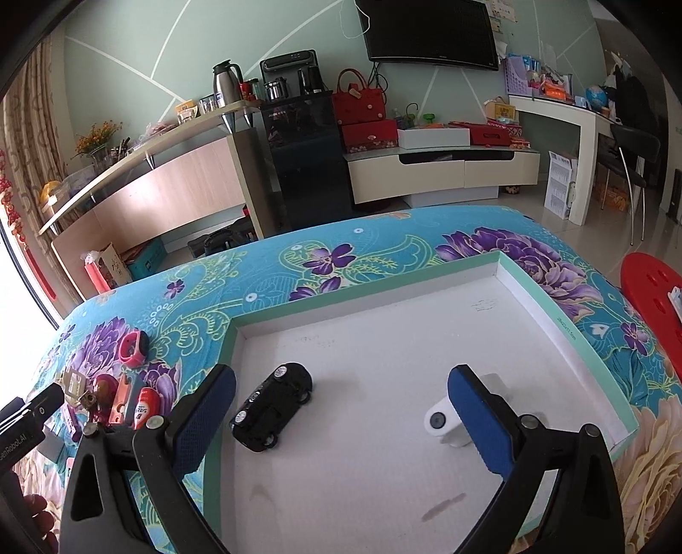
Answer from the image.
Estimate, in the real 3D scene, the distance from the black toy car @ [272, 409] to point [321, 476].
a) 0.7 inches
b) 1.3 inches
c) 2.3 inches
c
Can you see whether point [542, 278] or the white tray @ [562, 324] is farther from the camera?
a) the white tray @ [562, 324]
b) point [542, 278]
b
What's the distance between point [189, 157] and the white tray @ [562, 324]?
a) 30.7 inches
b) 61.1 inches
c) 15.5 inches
b
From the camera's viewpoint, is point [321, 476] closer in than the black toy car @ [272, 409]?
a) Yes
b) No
a
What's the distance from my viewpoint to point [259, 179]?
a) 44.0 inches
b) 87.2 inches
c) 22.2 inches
a
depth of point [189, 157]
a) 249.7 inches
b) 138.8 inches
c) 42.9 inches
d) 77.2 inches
c
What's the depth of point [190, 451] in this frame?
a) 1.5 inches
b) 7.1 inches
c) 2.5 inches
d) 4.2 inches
c
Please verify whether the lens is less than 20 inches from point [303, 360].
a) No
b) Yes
b
